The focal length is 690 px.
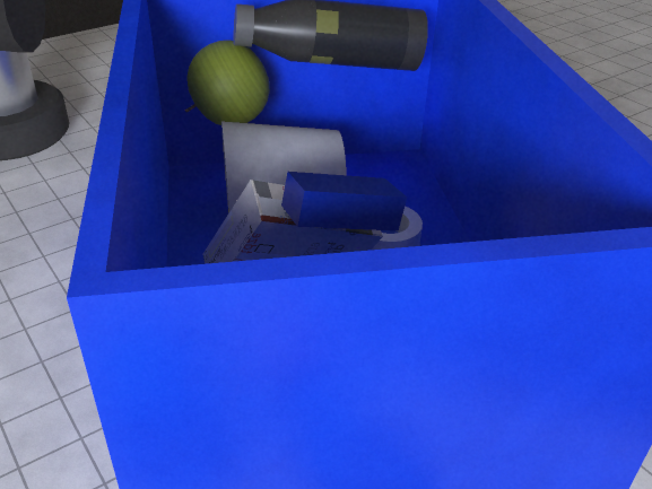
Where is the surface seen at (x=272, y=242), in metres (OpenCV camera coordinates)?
(-0.030, -0.001, 0.393)

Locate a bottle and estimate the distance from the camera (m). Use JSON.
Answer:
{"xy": [336, 33], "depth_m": 0.514}

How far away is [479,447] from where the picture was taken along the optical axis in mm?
330

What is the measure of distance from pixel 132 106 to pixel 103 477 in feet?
0.670

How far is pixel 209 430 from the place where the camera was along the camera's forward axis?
0.955ft

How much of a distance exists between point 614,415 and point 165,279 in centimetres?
22.2

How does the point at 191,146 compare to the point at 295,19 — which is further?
the point at 191,146

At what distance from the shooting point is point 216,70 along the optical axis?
51.6 cm

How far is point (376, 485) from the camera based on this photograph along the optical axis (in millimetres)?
336

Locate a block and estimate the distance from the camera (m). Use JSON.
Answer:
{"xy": [342, 201], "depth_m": 0.367}

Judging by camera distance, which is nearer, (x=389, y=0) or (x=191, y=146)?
(x=389, y=0)

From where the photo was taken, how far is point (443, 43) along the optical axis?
1.878 feet

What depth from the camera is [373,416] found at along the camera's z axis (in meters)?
0.303

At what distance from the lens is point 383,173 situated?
625mm

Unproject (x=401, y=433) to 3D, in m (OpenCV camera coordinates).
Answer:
(0.034, 0.085, 0.314)

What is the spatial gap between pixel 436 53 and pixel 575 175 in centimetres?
24.7

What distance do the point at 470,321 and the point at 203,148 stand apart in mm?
401

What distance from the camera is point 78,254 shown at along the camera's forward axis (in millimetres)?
255
